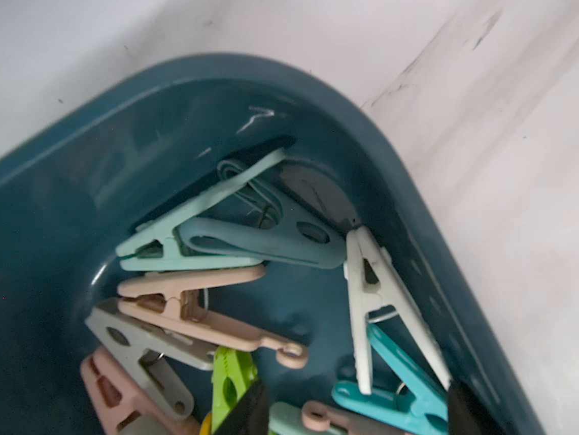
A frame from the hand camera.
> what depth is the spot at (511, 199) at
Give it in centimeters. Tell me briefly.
The estimated depth of the spot at (511, 199) from the camera is 11.9 cm.
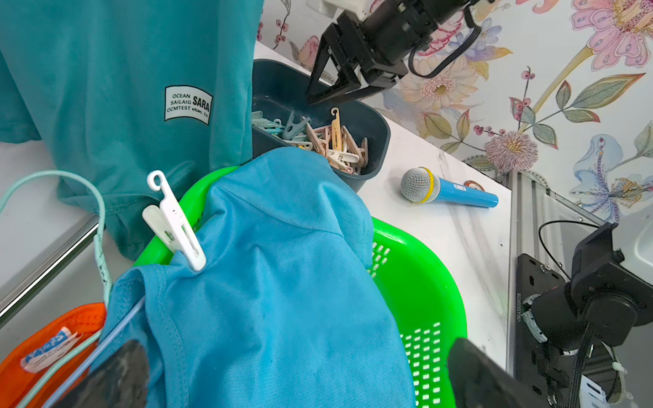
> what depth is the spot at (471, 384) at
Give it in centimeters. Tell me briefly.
The estimated depth of the spot at (471, 384) from the camera is 9.1 cm.
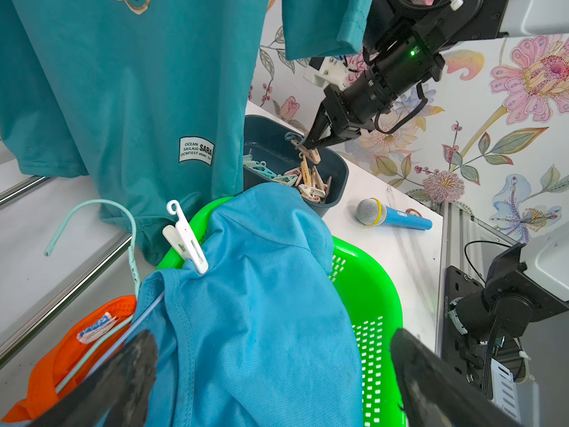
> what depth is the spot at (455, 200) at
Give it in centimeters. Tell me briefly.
The estimated depth of the spot at (455, 200) from the camera is 63.3 cm.
